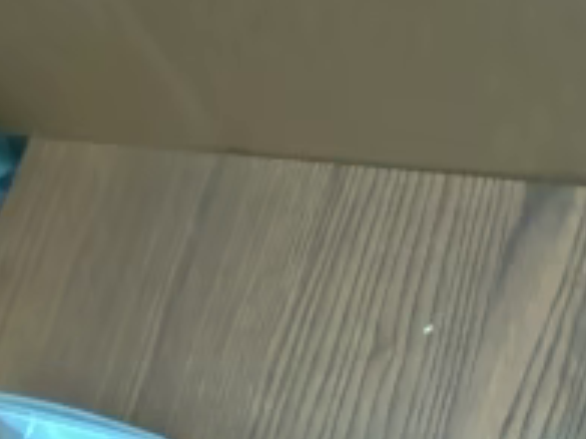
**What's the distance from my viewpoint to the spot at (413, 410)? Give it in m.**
0.546 m.

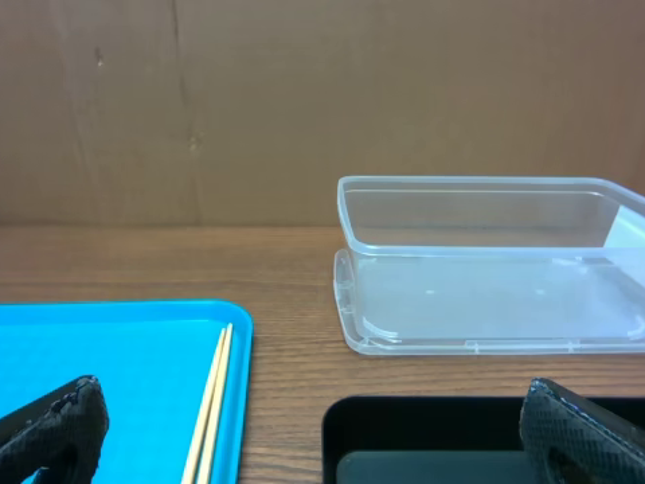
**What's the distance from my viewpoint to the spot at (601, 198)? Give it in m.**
0.496 m.

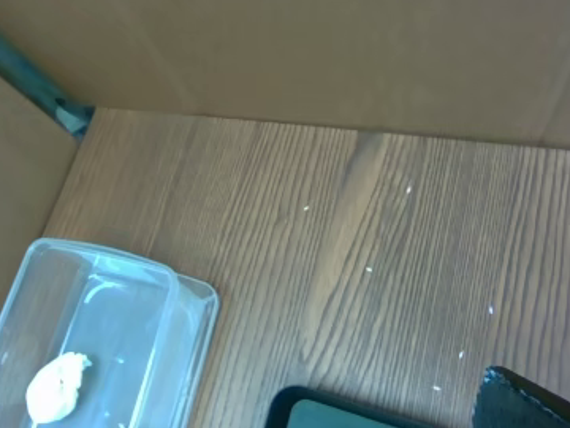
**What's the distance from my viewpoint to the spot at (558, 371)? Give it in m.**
0.454 m.

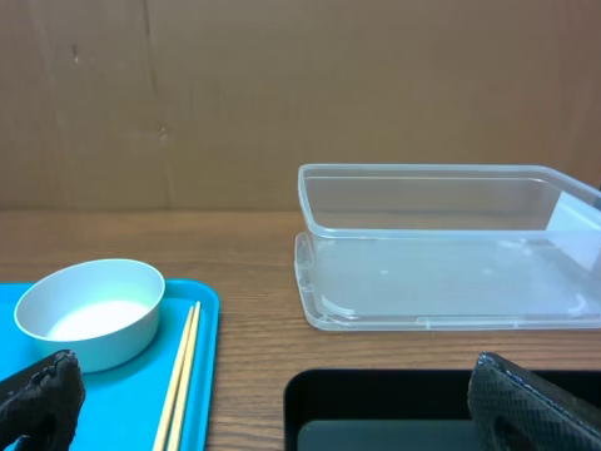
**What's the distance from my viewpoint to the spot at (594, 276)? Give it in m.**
0.386 m.

